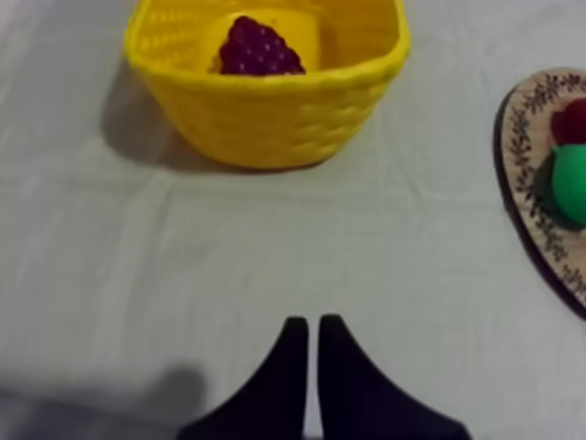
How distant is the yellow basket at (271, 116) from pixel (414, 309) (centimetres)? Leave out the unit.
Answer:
15.9
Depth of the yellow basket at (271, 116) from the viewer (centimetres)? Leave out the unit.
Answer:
26.9
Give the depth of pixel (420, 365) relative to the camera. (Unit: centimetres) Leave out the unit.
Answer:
27.8
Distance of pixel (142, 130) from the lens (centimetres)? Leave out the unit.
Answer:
36.1
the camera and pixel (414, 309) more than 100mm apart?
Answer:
Yes
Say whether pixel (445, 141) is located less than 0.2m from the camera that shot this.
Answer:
No
